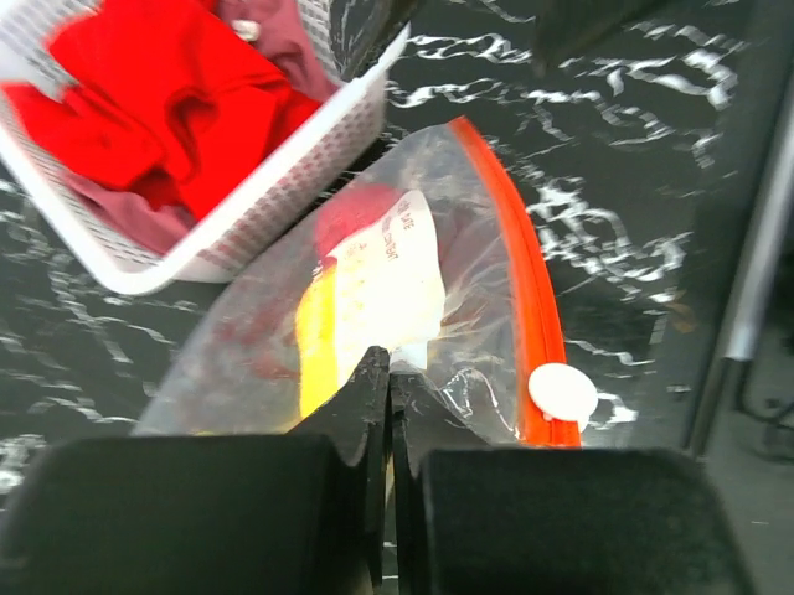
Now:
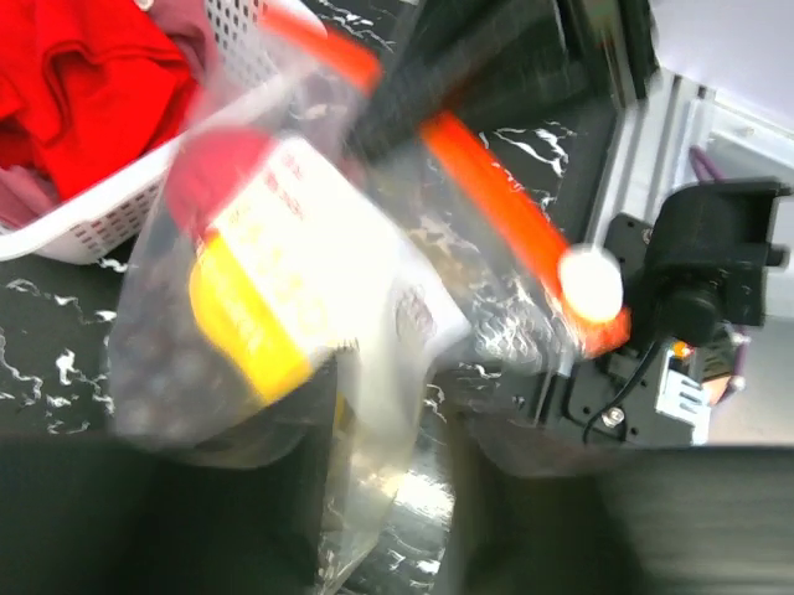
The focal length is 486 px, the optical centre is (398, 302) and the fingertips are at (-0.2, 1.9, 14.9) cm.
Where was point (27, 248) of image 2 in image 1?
[172, 275]
